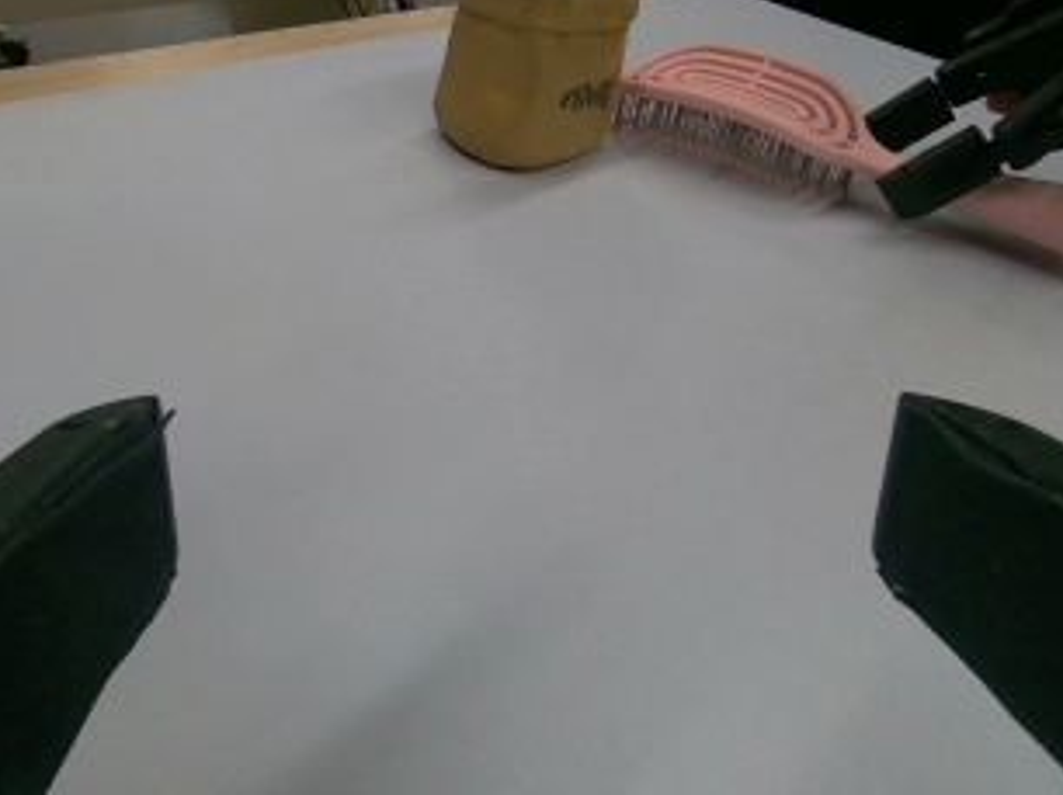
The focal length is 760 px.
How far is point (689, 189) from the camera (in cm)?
34.4
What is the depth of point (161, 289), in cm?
24.6
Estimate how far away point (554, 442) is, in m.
0.212
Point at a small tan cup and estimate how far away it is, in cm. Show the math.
Position in the image: (540, 39)
Opposite edges: (449, 37), (618, 77)
Span in the image = √((618 - 449)² + (77 - 37)²) = 174 px
Real span ≈ 7.5 cm
Depth = focal length × real span / span in the image = 760 × 7.5 / 174 = 32.8 cm
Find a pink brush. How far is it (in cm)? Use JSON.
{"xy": [745, 109], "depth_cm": 33.7}
